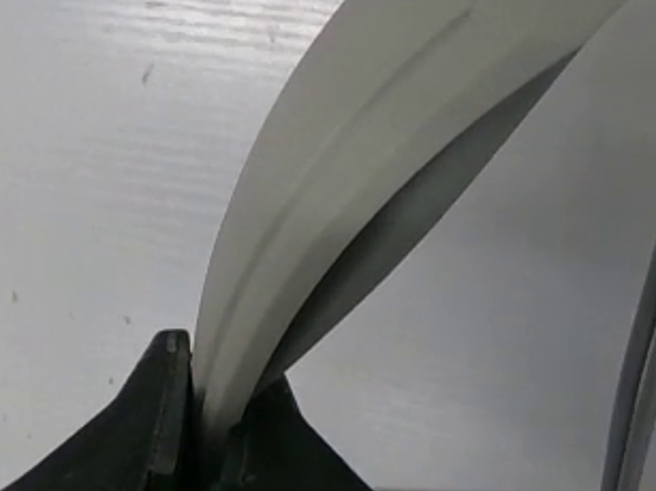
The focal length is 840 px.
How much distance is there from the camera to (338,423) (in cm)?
33.0

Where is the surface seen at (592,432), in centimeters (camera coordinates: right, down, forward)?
(9.6, 6.8, 31.2)

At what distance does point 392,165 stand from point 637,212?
222mm

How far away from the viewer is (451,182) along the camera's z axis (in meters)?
0.104

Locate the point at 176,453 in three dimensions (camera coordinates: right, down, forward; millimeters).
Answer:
(-17, 23, 92)

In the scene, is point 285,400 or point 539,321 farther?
point 539,321

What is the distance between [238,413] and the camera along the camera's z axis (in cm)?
10.2

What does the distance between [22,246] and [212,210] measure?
0.085 metres

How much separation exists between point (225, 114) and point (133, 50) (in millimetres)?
43

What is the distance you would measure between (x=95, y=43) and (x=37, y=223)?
7.7 cm

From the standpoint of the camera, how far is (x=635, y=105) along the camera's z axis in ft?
0.934

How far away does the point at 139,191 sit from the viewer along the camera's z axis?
32.3cm

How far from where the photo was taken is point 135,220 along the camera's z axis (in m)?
0.326

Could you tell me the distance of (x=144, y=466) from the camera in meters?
0.086

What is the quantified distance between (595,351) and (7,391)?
24.1 centimetres

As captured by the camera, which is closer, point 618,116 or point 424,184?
point 424,184

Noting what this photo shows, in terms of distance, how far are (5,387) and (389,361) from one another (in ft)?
0.555

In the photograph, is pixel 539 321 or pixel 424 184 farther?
pixel 539 321

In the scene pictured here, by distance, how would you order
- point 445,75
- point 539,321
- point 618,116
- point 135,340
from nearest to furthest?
point 445,75
point 618,116
point 539,321
point 135,340

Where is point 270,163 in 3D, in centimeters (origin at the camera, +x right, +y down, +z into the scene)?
(-0.8, -1.1, 10.8)

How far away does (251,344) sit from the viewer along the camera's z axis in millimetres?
101

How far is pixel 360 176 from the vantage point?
9.4 cm

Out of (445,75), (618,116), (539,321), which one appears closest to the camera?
(445,75)
